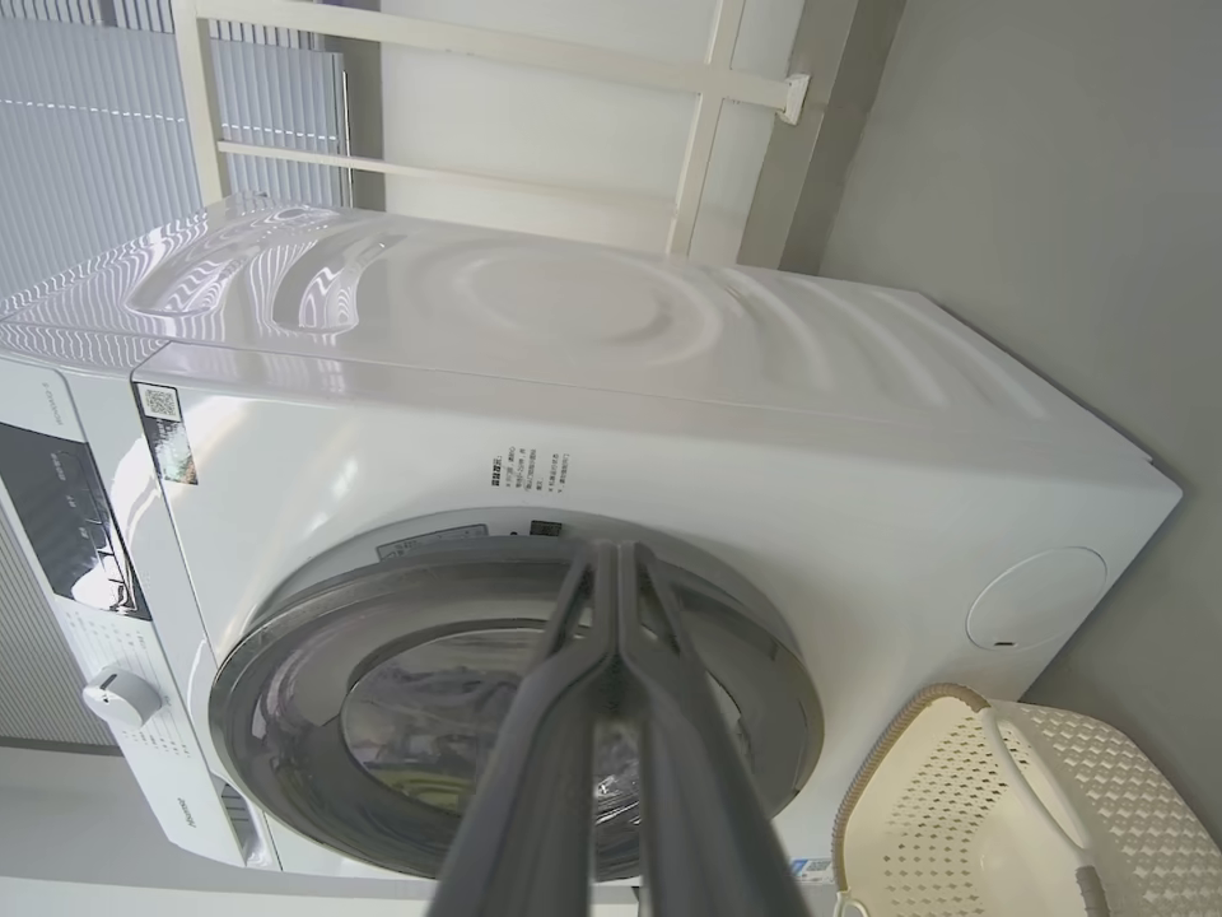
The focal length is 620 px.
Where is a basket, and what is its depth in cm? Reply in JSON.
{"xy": [962, 838], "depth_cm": 56.8}
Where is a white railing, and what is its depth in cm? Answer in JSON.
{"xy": [708, 78], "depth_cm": 94.0}
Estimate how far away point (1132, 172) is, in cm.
48.4
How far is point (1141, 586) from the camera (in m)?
0.448
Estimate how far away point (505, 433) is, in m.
0.361
